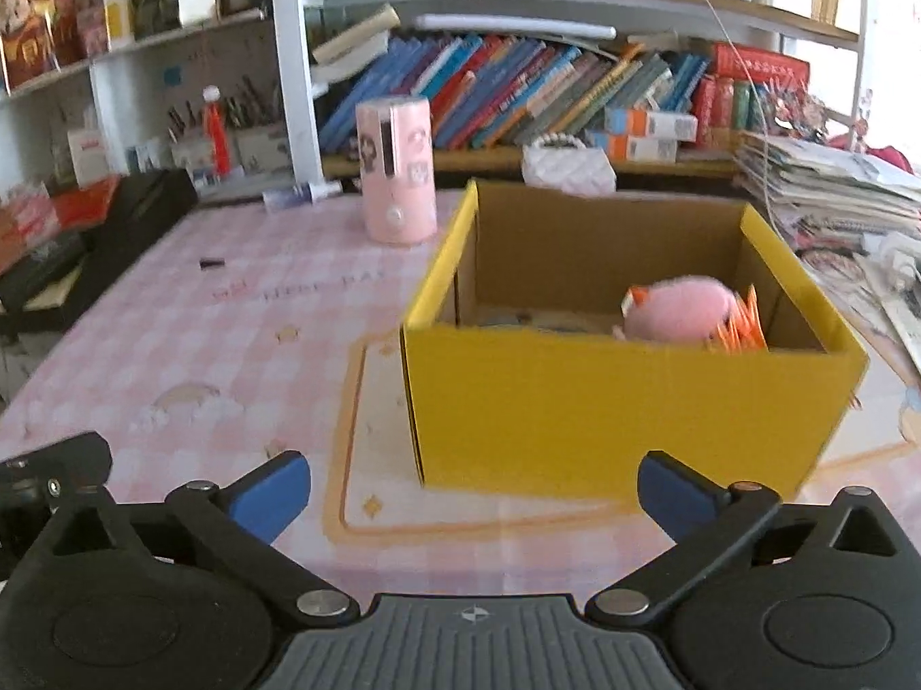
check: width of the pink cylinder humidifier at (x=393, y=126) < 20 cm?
yes
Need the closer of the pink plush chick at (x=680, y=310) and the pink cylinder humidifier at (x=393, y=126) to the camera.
the pink plush chick
